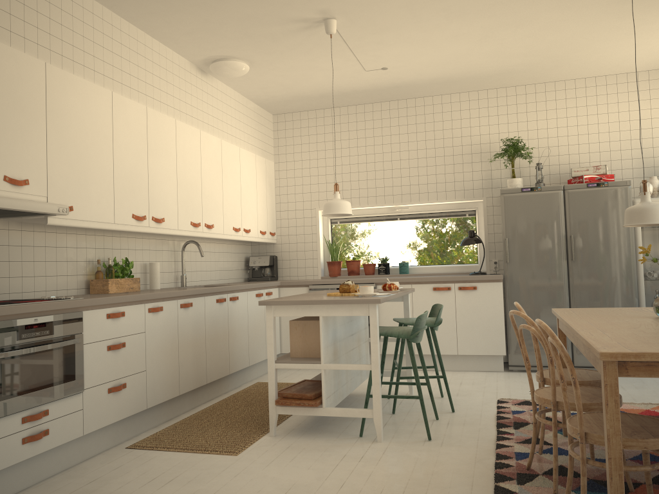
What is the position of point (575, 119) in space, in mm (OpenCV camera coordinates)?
(2513, -1261, 5826)

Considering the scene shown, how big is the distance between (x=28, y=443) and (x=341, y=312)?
1.80 metres

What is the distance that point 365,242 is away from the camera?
21.6 ft

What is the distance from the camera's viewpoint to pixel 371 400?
4.51 m

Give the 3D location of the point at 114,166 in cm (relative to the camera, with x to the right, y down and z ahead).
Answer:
(-147, -53, 392)

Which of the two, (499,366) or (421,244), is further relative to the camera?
(421,244)

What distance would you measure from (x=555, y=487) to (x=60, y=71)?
3.52 m

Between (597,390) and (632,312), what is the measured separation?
1.95ft

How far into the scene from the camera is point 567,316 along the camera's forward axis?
300 cm

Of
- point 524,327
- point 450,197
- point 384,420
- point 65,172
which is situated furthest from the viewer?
point 450,197

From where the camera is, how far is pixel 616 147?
571 centimetres

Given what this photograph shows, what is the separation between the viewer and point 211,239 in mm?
5875

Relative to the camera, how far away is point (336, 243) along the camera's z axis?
6695mm

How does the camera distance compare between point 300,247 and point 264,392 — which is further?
point 300,247

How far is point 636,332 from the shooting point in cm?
227

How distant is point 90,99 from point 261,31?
143 cm

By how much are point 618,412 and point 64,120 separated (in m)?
3.29

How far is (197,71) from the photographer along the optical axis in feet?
16.8

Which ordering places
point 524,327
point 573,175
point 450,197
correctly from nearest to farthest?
point 524,327 → point 573,175 → point 450,197

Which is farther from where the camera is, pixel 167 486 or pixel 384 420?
pixel 384 420

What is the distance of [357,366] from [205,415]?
139 cm

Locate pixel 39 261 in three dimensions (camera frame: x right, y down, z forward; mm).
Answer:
(-1866, 120, 3673)

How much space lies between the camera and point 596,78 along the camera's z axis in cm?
578
